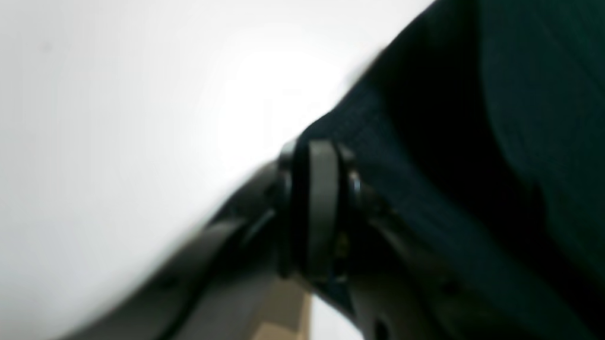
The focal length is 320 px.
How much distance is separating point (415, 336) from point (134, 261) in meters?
0.08

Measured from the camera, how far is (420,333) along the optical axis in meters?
0.06

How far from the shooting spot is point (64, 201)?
97mm

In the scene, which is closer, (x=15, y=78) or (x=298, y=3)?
(x=15, y=78)

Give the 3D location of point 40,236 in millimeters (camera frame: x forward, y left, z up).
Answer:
(93, 75, -19)

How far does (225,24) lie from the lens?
12.5 centimetres

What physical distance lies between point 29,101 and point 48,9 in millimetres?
31

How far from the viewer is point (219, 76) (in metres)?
0.12

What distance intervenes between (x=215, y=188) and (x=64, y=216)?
4.4 centimetres

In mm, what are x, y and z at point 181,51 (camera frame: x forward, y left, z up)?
(118, 43, 42)

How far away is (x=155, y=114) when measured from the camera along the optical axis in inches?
4.35

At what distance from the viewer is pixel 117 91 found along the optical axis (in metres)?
0.11

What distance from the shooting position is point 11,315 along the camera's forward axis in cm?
8.6

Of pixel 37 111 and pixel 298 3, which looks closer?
pixel 37 111

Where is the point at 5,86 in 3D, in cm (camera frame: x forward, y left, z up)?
(9.8, 8.9, 2.5)

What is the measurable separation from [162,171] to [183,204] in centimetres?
1.3

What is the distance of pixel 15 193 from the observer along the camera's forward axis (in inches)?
3.66

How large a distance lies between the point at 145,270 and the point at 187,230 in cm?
1.7

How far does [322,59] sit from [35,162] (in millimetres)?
106

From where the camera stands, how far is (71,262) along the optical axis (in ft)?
0.31

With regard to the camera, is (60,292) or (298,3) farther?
(298,3)
